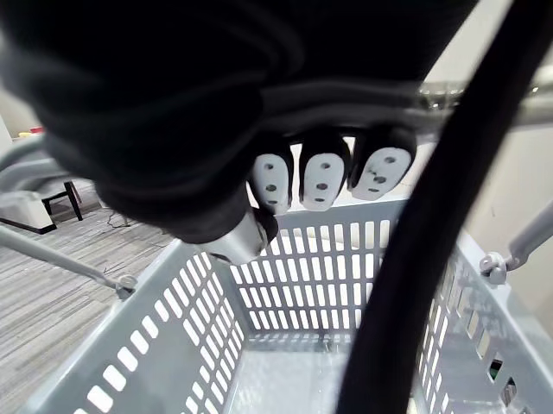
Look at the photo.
distance from camera to the slotted basket @ x=320, y=276, in cm? Leave out the unit.
31.9
How far off is the spot at x=490, y=356 from whoever took this picture, in cm? Leave out the unit.
13.9
What's the z-distance of the spot at x=98, y=190 from the camera, in cm? Leave out the unit.
6.4
How far is the spot at x=465, y=235 from where the picture was taken, in cm? Leave out the unit.
19.5
Estimate the camera's range to the spot at x=337, y=257. Measure in cm. Leave out the unit.
30.1
I'd like to know which is nearer the camera: the spot at x=302, y=156 or the spot at x=102, y=329.
spot at x=302, y=156
Quick sanity check: the spot at x=411, y=124 more than 10 centimeters out from the camera? True or false?
False.
